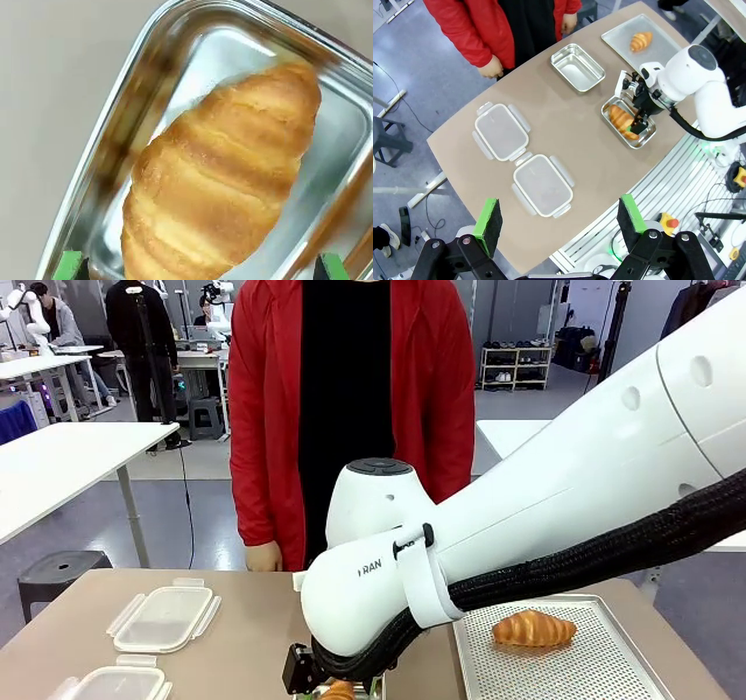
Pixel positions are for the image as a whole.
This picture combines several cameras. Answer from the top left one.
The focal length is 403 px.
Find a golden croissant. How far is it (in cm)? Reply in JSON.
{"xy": [216, 177], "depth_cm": 16.6}
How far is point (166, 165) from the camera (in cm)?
17.1
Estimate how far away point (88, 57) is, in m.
0.201
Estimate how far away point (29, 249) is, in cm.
23.9
